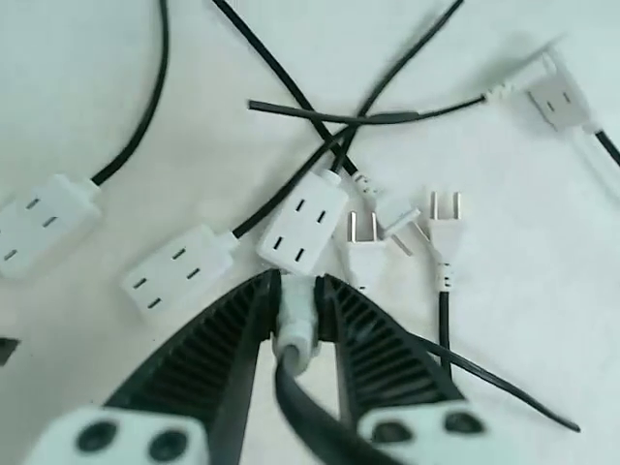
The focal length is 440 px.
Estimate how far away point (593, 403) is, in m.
0.232
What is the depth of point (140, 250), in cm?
22.2
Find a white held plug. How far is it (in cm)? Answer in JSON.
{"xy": [294, 326], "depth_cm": 11.7}
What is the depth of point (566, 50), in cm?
23.1
